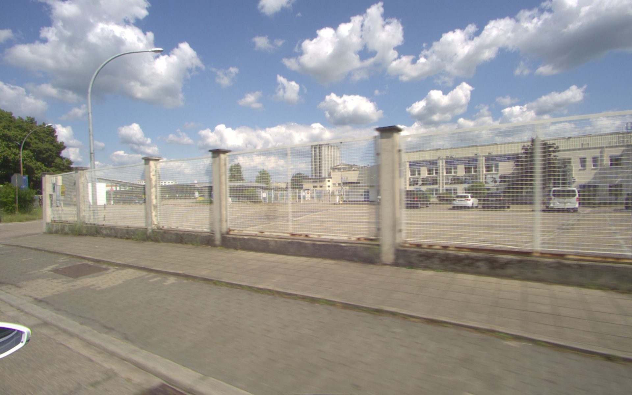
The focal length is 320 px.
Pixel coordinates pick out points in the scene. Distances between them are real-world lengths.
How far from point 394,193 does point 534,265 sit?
2.28 metres

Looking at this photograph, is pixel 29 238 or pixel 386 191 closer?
pixel 386 191

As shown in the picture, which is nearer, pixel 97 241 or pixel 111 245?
pixel 111 245

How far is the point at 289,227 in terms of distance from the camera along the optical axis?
707 centimetres

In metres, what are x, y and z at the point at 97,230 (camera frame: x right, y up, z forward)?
(-7.74, -0.92, 11.44)

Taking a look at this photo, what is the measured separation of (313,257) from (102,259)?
16.2 feet

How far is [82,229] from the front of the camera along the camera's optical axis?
38.8 feet

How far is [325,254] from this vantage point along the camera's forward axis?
6506mm

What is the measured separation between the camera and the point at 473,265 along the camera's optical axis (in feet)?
16.6

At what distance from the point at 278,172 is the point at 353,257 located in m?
2.46

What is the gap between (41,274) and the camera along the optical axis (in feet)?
21.9

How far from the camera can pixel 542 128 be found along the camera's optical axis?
4.65m

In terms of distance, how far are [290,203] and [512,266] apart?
13.9 feet

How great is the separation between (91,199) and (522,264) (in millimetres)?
14932

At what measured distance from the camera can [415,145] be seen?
5606 millimetres

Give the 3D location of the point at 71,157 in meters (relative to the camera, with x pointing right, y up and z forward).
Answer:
(-36.56, 6.66, 48.27)

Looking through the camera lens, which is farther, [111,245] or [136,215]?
[136,215]

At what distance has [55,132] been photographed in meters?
49.4

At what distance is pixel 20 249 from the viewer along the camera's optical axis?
378 inches

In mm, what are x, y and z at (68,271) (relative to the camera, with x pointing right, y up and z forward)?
(-5250, -1386, 6849)

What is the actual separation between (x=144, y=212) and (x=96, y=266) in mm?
3174

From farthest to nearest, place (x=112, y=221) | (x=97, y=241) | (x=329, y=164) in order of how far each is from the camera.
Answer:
(x=112, y=221) > (x=97, y=241) > (x=329, y=164)

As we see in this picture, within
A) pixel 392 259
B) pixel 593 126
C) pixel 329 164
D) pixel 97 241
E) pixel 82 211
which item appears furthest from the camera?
pixel 82 211
